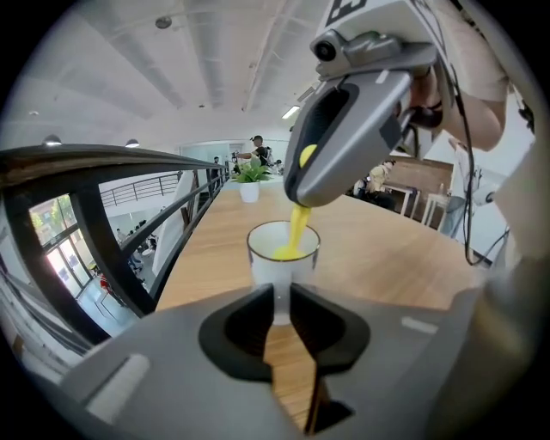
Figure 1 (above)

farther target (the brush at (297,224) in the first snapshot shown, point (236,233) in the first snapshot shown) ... point (236,233) in the first snapshot shown
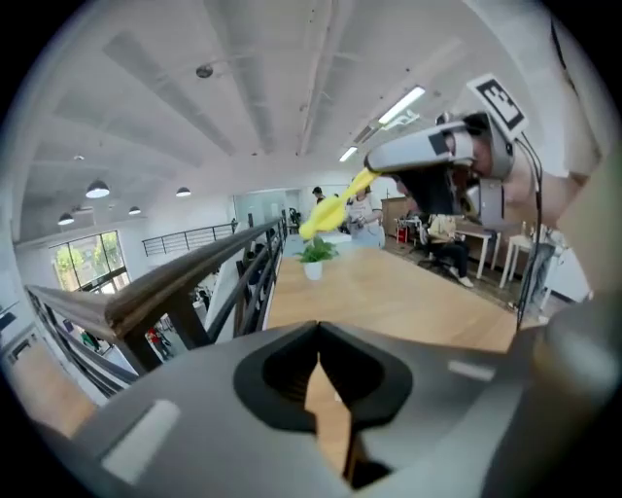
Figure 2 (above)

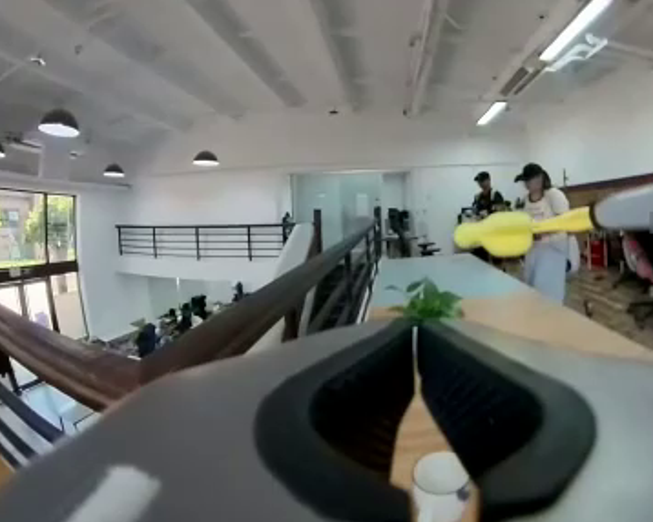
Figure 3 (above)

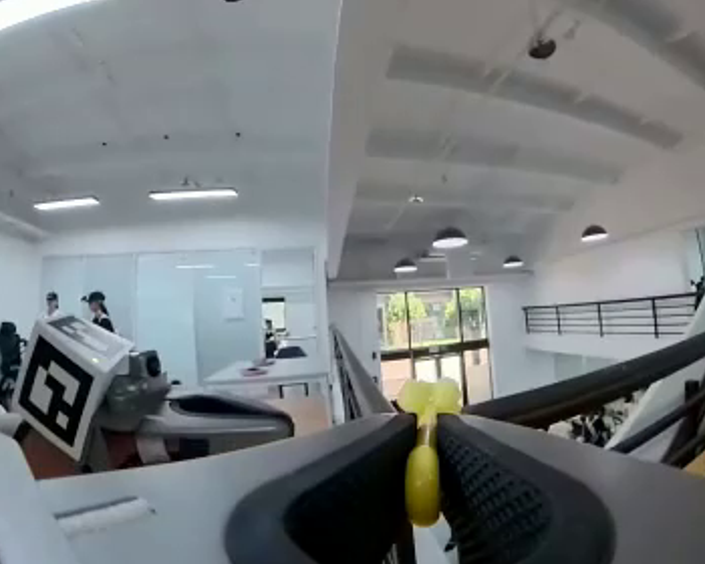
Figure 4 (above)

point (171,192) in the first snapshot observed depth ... 4.69 m
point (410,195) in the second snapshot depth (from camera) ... 0.15 m
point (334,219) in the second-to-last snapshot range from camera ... 6.51 m
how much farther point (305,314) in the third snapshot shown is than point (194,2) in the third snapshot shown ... 2.98 m
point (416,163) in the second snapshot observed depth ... 0.11 m
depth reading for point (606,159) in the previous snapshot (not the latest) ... 2.54 m
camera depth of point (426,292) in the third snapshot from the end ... 0.54 m
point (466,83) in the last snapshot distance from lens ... 2.81 m
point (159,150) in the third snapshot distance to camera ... 6.58 m
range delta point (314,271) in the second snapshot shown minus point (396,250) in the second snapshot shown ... -2.94 m
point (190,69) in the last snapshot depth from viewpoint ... 2.67 m
